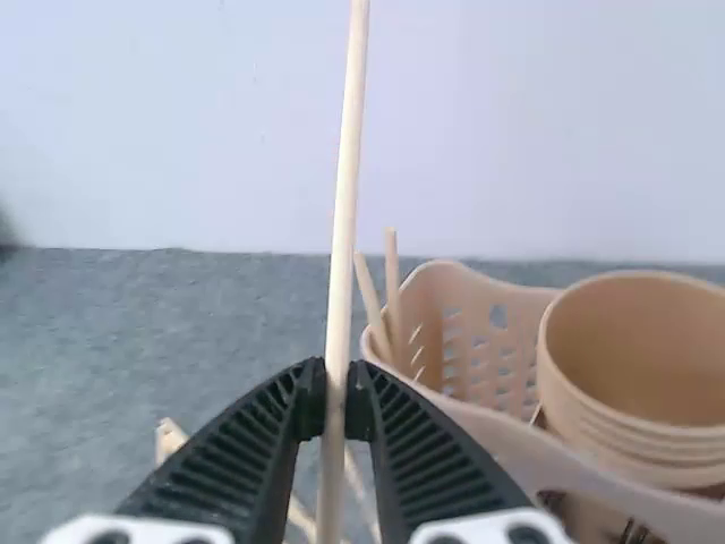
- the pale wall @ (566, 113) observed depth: 42 cm.
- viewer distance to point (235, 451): 10 cm.
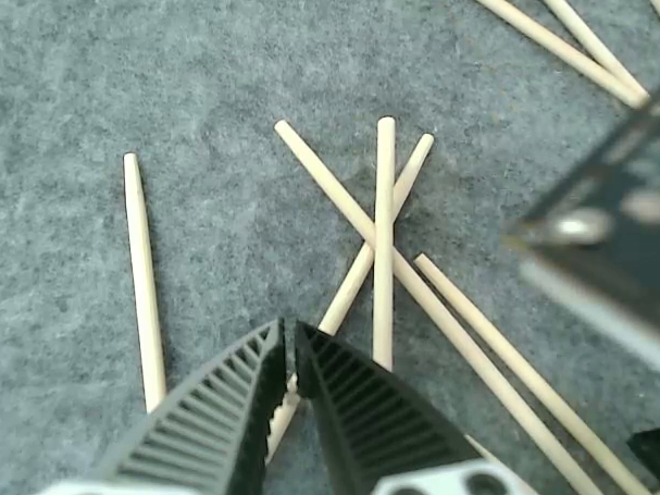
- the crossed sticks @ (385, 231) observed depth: 17 cm.
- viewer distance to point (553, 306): 18 cm.
